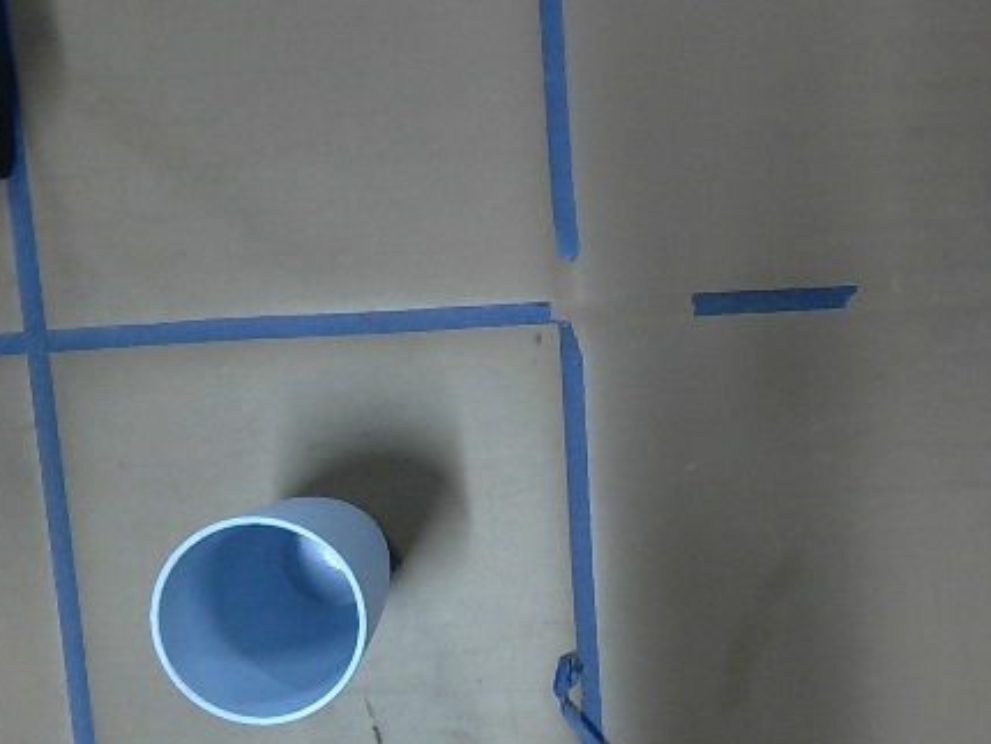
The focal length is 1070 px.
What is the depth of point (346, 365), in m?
0.484
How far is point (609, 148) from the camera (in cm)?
47.1
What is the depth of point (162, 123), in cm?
46.8
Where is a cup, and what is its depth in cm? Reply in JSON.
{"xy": [266, 606], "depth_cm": 47.3}
